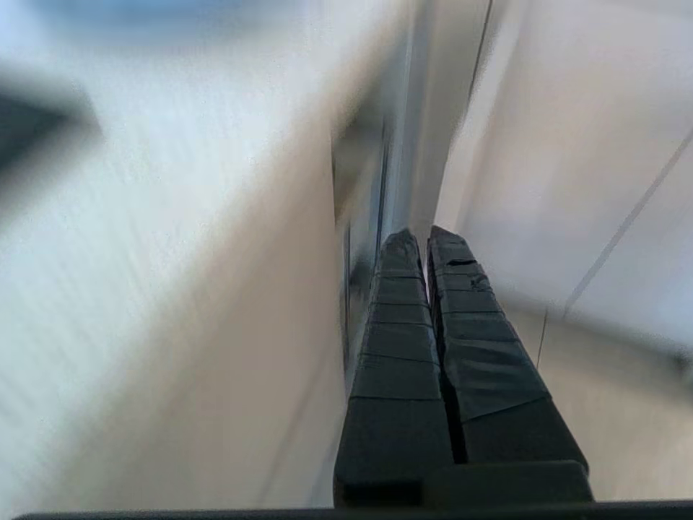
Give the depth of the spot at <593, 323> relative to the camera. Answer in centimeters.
109.8 cm

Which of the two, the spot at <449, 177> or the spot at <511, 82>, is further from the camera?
The spot at <449, 177>

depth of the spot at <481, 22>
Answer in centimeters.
61.2 cm

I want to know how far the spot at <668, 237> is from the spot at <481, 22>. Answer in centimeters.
48.2 cm

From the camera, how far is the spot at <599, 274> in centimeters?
88.7 cm

